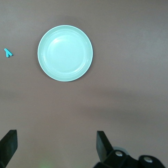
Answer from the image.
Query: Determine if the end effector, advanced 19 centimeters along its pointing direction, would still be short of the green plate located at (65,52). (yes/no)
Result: Yes
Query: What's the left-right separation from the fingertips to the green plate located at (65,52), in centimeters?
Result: Right by 0.8 centimeters
